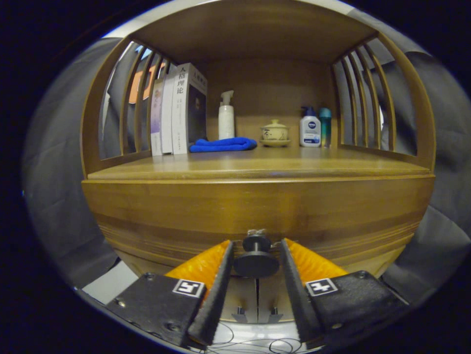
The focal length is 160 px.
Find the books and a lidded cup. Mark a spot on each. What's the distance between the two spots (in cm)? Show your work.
Books: pixel (180, 110), depth: about 29.0 cm
Lidded cup: pixel (275, 132), depth: about 38.2 cm
Difference in the image plane: about 22.2 cm
Depth difference = 38.2 - 29.0 = 9.2 cm
Total distance = sqrt(difference in the image plane^2 + depth difference^2) = sqrt(22.2^2 + 9.2^2) = 24.0 cm
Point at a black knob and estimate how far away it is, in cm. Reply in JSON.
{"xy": [256, 263], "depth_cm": 11.3}
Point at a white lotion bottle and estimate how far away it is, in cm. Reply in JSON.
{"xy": [310, 129], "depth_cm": 41.5}
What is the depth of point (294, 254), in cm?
11.0
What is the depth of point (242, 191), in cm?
12.7
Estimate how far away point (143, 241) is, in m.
0.15
